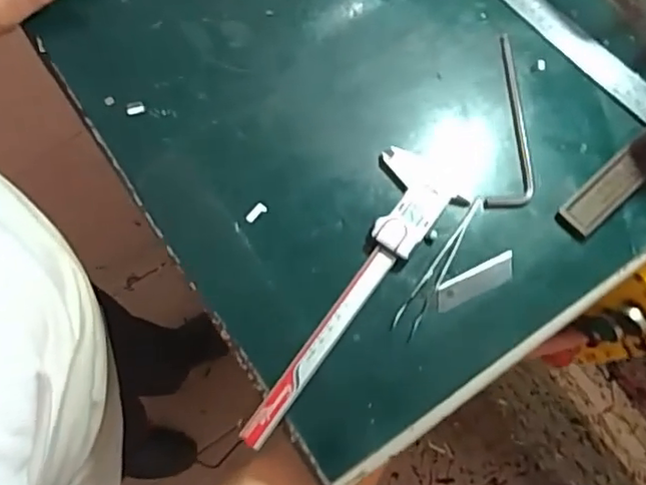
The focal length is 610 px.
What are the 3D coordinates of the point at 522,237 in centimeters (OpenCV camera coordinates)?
(14.5, -0.3, 44.6)

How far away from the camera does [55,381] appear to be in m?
0.352

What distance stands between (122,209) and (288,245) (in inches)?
40.27

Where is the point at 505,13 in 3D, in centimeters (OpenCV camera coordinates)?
(14.8, -18.6, 49.7)

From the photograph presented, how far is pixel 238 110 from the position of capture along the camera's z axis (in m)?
0.460

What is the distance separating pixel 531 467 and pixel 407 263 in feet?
3.377

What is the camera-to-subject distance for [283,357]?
0.414 meters

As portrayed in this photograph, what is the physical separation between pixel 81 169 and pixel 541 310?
1.186 m

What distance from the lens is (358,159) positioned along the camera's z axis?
1.493ft

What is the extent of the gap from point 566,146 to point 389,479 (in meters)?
0.973

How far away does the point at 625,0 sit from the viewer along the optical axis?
0.492m

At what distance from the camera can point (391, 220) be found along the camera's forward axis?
0.430m

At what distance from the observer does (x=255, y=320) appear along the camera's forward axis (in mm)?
421

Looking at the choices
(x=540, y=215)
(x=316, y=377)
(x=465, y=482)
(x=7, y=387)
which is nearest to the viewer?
(x=7, y=387)

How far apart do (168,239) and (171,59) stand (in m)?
0.145

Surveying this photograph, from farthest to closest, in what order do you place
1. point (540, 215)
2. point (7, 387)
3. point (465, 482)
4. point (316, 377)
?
point (465, 482), point (540, 215), point (316, 377), point (7, 387)

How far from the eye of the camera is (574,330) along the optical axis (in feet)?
1.847

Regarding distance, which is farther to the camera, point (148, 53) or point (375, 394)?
point (148, 53)

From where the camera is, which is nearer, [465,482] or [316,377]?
[316,377]

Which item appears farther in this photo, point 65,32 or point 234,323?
point 65,32

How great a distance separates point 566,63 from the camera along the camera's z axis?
48.7 centimetres

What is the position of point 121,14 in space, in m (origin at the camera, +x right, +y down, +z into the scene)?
(-0.162, -0.183, 0.486)

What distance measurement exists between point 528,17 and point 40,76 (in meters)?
1.148
